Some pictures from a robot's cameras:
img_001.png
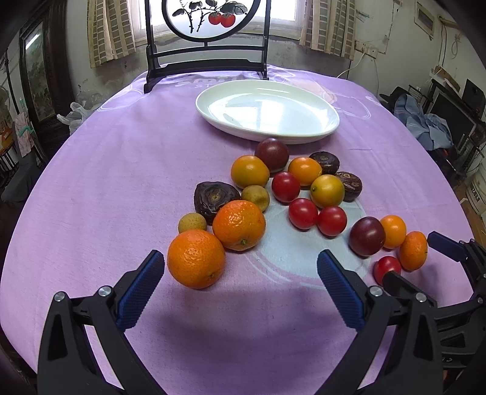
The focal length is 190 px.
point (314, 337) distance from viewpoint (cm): 11.2
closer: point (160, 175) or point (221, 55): point (160, 175)
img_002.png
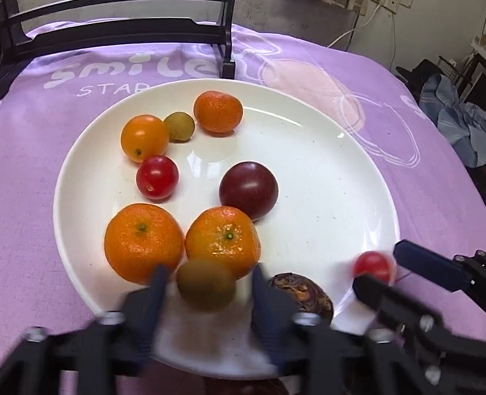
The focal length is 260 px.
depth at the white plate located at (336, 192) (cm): 21.9
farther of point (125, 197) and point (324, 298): point (125, 197)
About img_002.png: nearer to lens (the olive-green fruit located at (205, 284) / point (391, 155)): olive-green fruit located at (205, 284)
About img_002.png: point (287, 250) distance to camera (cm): 17.6
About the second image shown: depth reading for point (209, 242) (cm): 13.1
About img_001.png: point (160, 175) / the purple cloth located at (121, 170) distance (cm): 6.6
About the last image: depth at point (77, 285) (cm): 10.1
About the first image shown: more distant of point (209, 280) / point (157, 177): point (157, 177)
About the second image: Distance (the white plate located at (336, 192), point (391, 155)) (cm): 13.8
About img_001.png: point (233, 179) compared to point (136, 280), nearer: point (136, 280)
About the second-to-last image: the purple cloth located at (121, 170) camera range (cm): 21.9
